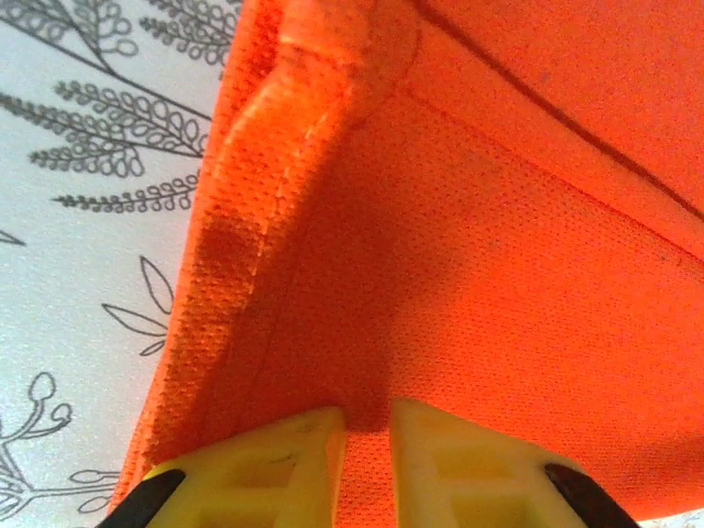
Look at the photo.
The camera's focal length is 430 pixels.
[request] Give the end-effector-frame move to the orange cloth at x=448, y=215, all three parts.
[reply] I'd say 1.6 centimeters to the right, 4.5 centimeters up and 0.8 centimeters forward.
